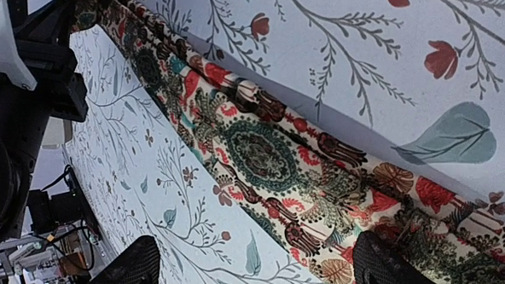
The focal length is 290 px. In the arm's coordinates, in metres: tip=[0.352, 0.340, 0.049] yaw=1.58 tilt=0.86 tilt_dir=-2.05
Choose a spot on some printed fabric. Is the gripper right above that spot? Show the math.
Printed fabric: at (314, 190)
Spot straight below the gripper: (299, 222)
Error right in the picture ≈ 0.007 m
Error up in the picture ≈ 0.016 m
Picture right, in the arm's axes = (cos(yaw), sin(yaw)) = (cos(1.58), sin(1.58)) = (-0.009, 1.000)
Picture up, in the arm's axes = (-sin(yaw), cos(yaw)) = (-1.000, -0.009)
Move = error right × picture right + error up × picture up = 0.007 × (-0.009, 1.000) + 0.016 × (-1.000, -0.009) = (-0.016, 0.007) m
Target = tip + move = (0.352, 0.340) + (-0.016, 0.007) = (0.336, 0.347) m
Length of the move = √((-0.016)² + 0.007²) = 0.017 m
Lined up (within 0.02 m)? 0.017 < 0.02, so yes
